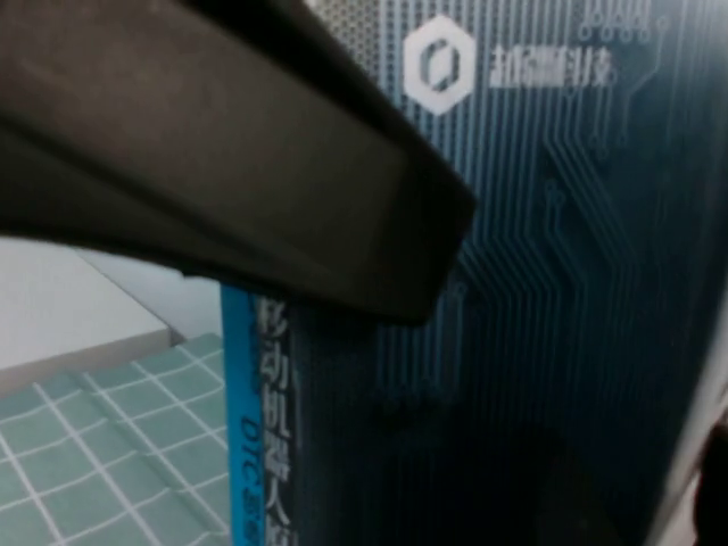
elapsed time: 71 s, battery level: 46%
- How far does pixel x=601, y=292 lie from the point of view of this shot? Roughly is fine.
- 4in.
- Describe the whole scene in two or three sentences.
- A dark blue book with a circuit-like line pattern and white Chinese lettering stands close to the camera, with a black gripper finger crossing in front of it. Behind it on the left is a green surface with a grid of white lines, next to a pale wall. The image is somewhat blurry.
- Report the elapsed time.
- 71 s
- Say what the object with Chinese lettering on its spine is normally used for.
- Reading
